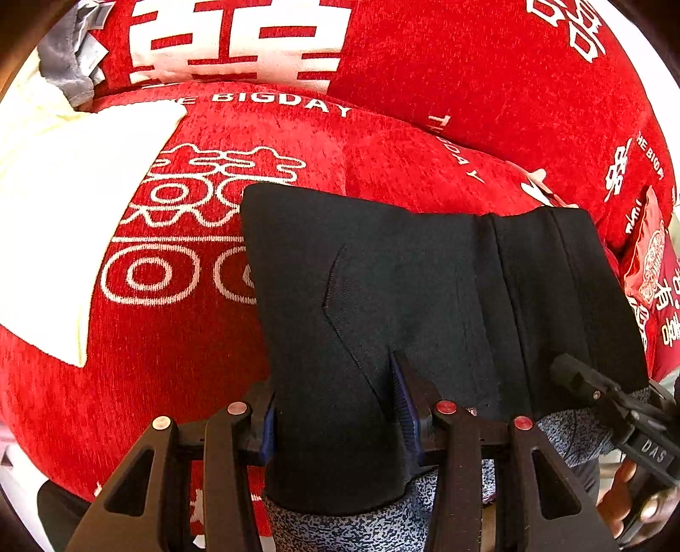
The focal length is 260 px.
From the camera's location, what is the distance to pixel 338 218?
14.5 centimetres

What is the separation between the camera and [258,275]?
0.12 m

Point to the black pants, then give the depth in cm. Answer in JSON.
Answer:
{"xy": [383, 297], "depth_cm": 13.2}

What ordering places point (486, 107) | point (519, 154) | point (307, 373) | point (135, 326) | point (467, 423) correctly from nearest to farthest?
point (467, 423) < point (307, 373) < point (135, 326) < point (486, 107) < point (519, 154)

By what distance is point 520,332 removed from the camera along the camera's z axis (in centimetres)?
14.6

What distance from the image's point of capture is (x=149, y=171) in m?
0.17

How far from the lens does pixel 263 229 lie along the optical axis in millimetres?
130

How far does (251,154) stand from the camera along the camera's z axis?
225 mm

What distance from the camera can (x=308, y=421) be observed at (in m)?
0.10

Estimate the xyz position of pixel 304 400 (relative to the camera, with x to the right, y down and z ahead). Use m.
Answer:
(-0.015, 0.045, 0.099)

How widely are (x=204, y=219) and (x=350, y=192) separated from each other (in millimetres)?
155

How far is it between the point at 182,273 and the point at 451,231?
185mm

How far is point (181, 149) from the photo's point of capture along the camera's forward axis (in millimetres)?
195

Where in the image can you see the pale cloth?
[64, 221]

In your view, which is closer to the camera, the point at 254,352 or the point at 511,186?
the point at 254,352

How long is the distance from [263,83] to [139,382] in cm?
42.4

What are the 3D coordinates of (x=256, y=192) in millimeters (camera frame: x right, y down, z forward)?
(-50, -57, 141)

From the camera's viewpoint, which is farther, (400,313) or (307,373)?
(400,313)

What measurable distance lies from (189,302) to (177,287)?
1.5 cm
